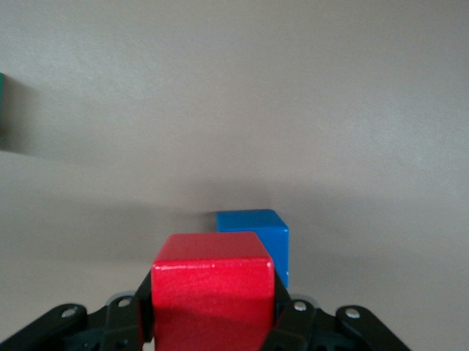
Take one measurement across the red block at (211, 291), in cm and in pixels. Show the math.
Real size ~ 5.1 cm
Endpoints: (152, 291), (273, 291)
Apparent size = 273 - 152 = 121 px
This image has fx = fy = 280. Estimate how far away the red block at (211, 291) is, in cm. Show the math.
Depth = focal length * real size / apparent size = 280 * 5.1 / 121 = 11.8 cm
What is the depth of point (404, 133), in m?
0.245
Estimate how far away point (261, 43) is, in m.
0.223
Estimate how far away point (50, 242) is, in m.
0.228
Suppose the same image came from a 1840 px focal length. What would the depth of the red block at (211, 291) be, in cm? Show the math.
Depth = focal length * real size / apparent size = 1840 * 5.1 / 121 = 77.6 cm
